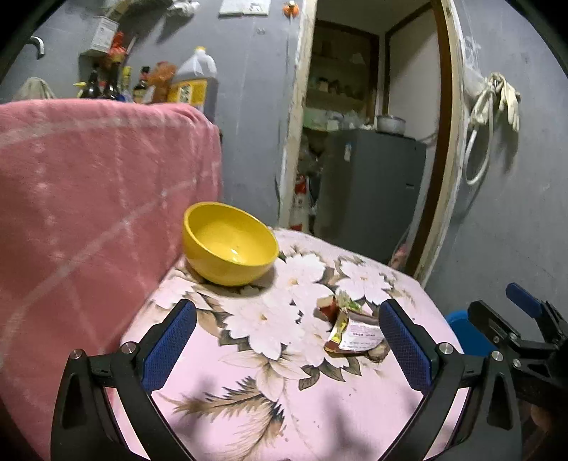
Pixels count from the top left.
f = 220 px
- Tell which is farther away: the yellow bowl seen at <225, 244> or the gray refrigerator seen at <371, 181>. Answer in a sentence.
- Measured from the camera, the farther of the yellow bowl seen at <225, 244> and the gray refrigerator seen at <371, 181> is the gray refrigerator.
